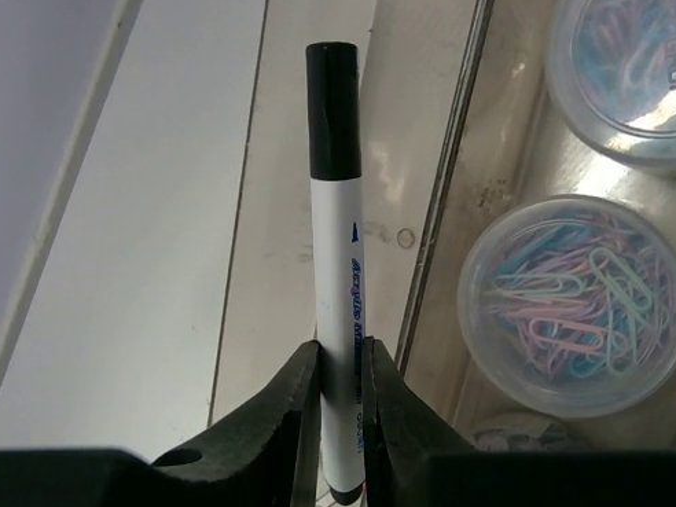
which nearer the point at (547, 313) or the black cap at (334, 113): black cap at (334, 113)
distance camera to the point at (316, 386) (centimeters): 12
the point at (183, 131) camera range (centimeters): 30
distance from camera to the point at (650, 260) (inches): 5
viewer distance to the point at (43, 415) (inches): 17
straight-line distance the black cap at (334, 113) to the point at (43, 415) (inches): 16
